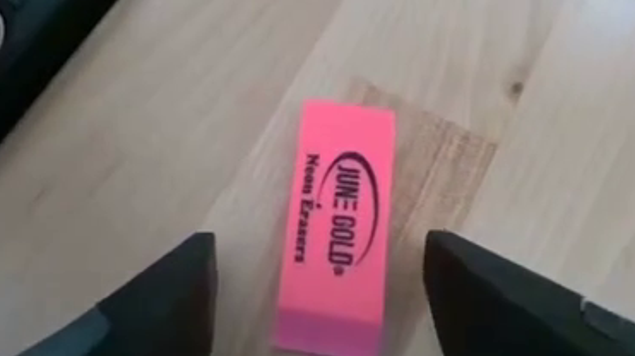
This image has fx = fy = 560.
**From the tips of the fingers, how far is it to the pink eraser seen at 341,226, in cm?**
0.7 cm

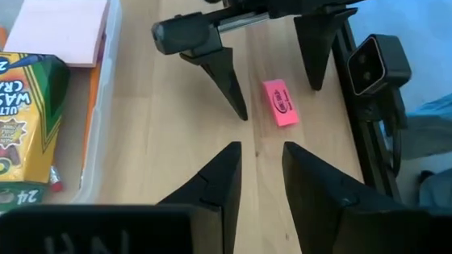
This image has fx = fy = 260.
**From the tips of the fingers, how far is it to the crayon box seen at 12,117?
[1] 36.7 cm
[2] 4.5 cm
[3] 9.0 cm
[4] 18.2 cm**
[4] 18.2 cm

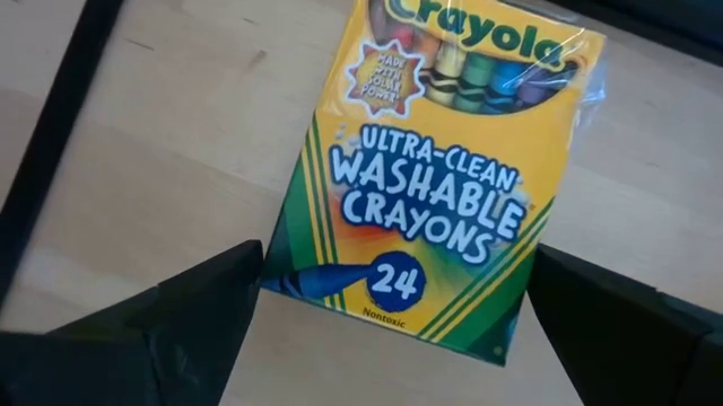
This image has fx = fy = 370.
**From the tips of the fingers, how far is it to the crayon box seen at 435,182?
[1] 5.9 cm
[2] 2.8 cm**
[2] 2.8 cm

